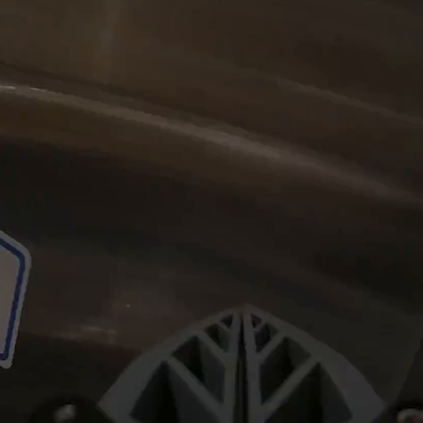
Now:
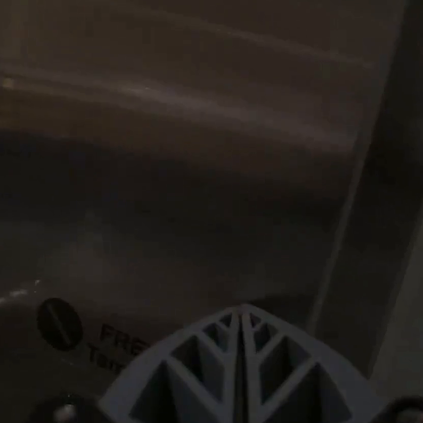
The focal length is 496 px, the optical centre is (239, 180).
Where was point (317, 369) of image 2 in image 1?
on the gripper
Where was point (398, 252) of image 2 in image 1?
out of view
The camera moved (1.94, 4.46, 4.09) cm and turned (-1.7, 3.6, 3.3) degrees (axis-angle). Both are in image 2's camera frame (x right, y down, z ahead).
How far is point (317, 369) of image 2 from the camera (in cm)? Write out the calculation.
Match in image 1: it moves with the camera, so can't triangulate
Depth by eye ≈ 9.3 cm
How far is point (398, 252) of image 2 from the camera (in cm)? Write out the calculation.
Match in image 1: out of view, so can't triangulate
Depth by eye ≈ 15.8 cm
